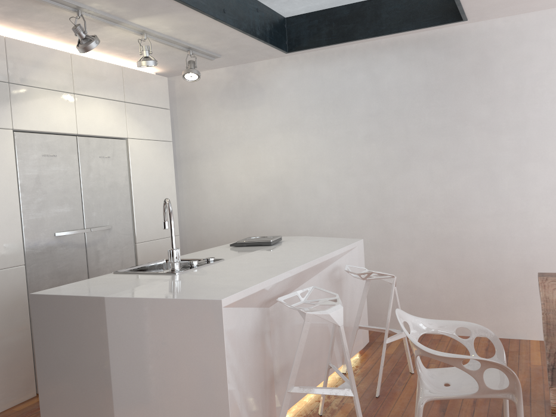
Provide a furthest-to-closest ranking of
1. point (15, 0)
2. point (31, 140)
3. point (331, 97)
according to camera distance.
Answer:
point (331, 97) > point (31, 140) > point (15, 0)

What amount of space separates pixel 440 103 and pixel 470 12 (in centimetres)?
72

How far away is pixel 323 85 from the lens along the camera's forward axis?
4.71 meters

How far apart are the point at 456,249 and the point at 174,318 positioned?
2816 mm

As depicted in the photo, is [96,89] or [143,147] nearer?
[96,89]

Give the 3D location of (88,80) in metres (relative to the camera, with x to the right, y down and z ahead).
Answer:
(-1.50, -1.01, 4.18)

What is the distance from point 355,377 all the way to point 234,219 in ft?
7.06

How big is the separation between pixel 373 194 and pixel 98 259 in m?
2.35

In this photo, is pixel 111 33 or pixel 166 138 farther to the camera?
pixel 166 138

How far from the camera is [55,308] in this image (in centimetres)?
242

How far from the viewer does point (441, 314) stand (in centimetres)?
441

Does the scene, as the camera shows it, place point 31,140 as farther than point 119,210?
No

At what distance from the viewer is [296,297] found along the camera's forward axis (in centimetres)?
314

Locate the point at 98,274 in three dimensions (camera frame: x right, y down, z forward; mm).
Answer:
(-1427, 527, 4206)

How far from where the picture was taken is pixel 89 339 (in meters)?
2.34

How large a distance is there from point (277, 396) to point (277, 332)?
0.35m

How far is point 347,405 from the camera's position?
314cm

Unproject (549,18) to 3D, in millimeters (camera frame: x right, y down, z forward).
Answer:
(2015, -1411, 3935)

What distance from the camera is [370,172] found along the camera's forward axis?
459 centimetres

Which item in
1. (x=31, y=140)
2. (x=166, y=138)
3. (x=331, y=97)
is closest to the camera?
(x=31, y=140)

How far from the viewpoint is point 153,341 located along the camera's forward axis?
2272 millimetres

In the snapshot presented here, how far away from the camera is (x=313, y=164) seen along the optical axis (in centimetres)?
480

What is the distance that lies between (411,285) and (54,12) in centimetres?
337
